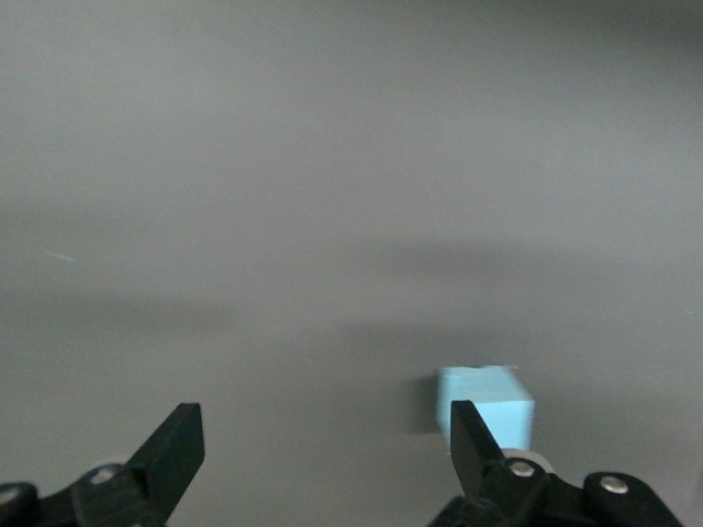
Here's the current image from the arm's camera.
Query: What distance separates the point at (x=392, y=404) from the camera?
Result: 41 cm
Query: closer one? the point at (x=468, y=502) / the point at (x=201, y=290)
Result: The point at (x=468, y=502)
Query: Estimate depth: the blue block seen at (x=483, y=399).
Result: 38 cm
